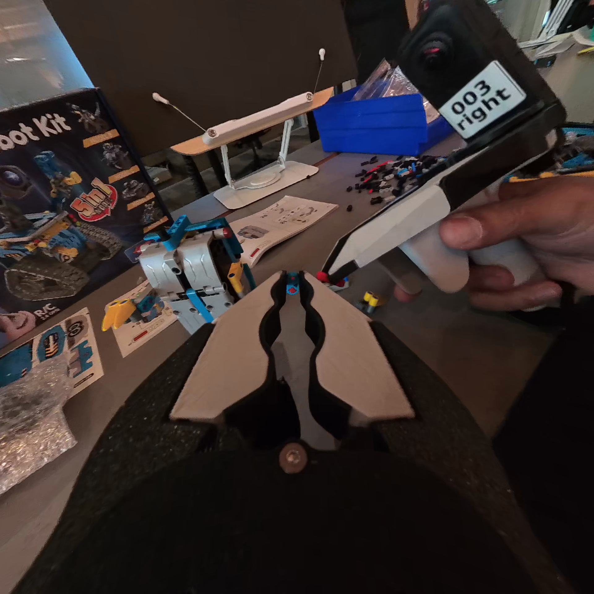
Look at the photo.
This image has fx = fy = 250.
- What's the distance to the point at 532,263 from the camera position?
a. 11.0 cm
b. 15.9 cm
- b.
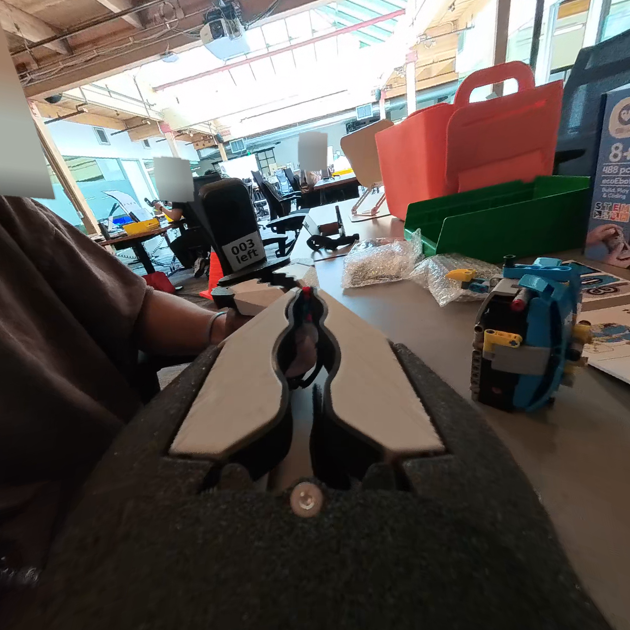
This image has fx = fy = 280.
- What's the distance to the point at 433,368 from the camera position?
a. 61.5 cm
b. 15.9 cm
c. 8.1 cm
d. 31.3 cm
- d.
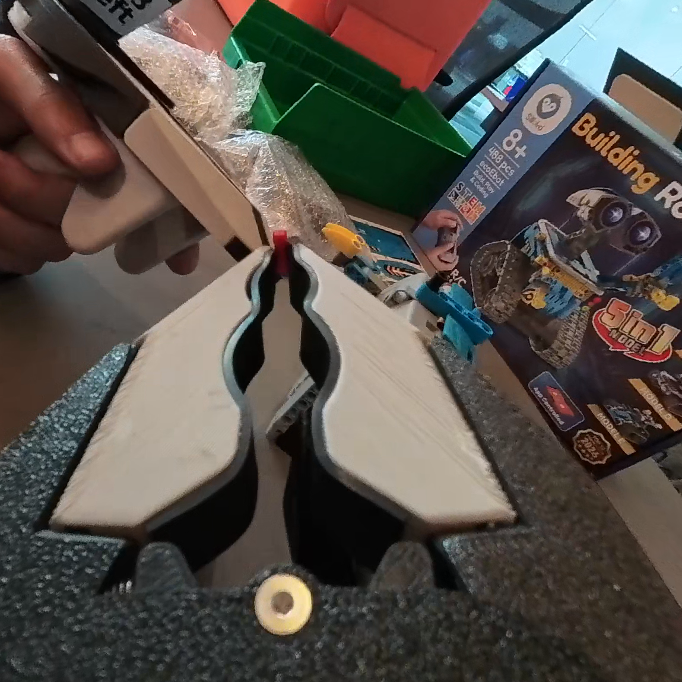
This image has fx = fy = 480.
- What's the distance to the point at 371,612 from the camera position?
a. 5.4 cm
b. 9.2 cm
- a.
